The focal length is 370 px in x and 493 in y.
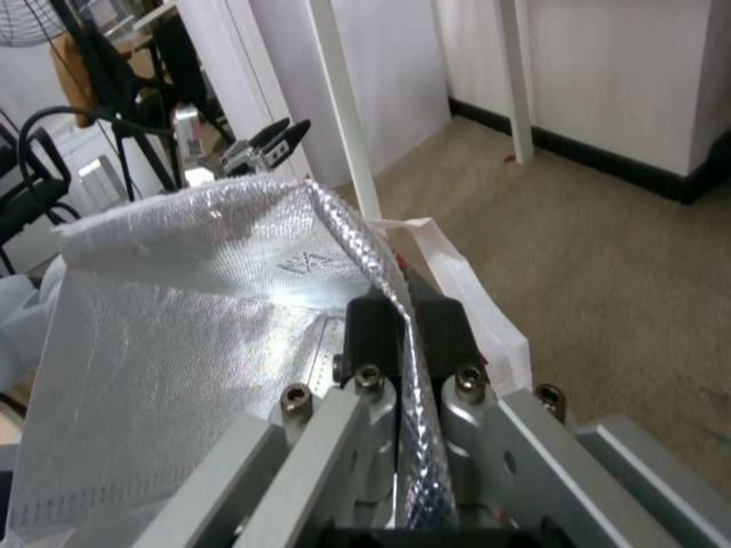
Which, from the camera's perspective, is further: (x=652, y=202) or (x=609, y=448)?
(x=652, y=202)

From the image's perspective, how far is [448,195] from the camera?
123.4cm

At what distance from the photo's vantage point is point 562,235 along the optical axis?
92.9 cm

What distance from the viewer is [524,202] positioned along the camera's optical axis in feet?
3.479

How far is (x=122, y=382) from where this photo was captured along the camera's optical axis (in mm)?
176

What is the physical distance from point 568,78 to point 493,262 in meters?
0.434

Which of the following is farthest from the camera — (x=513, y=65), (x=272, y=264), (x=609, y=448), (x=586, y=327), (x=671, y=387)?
(x=513, y=65)

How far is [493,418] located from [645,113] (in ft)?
3.379

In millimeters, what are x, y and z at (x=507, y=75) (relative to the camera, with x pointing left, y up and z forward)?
(-408, 428, 1057)

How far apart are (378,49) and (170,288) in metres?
1.327

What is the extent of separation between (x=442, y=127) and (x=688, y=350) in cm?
109.2

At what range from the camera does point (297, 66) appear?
1.297 metres

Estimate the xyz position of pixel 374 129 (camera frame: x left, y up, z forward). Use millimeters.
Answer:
(-33, 422, 1437)

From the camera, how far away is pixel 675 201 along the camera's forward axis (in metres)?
0.855

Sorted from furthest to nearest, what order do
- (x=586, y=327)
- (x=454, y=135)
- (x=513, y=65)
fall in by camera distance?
(x=454, y=135) → (x=513, y=65) → (x=586, y=327)

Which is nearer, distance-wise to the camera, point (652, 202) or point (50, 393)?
point (50, 393)

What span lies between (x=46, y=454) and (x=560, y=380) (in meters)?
0.751

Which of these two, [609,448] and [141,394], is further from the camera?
[141,394]

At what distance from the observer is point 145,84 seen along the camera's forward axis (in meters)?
1.791

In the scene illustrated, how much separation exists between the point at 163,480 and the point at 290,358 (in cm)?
7.9

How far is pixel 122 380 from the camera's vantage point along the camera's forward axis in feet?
0.578

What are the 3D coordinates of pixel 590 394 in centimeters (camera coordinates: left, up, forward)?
(-40.8, -16.5, 66.5)

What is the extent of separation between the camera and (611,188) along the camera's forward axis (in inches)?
37.81
